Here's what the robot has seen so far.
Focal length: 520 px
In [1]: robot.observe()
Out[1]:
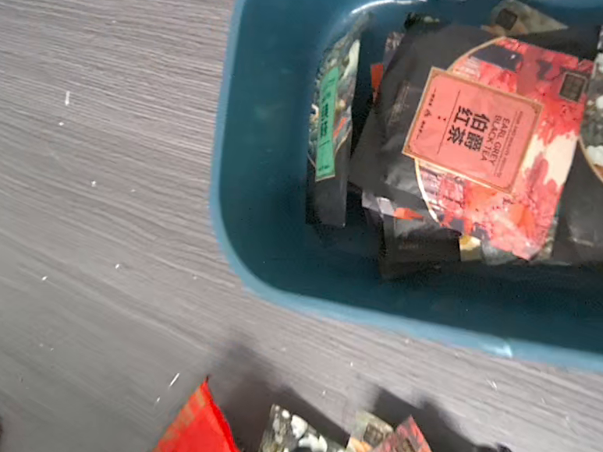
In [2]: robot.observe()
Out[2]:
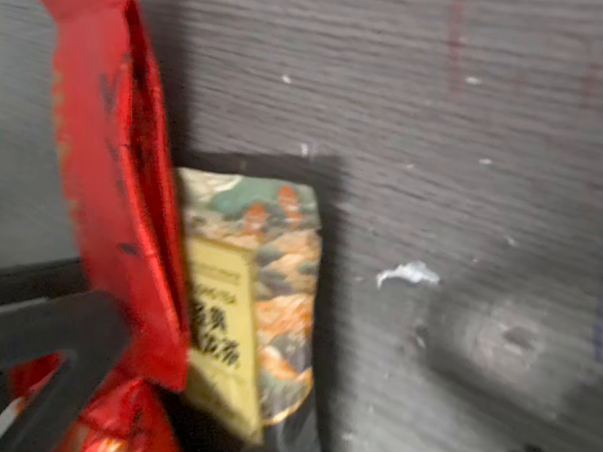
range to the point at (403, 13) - 10.3 cm
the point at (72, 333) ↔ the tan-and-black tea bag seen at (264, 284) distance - 5.2 cm
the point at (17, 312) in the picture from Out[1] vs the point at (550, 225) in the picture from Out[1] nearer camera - the point at (550, 225) in the picture from Out[1]
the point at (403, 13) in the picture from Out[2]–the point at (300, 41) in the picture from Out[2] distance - 2.8 cm
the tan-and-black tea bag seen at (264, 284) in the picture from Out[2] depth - 12.8 cm
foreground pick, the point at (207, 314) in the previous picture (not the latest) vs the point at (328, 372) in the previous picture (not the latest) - the point at (328, 372) in the previous picture (not the latest)
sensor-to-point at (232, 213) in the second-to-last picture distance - 25.0 cm
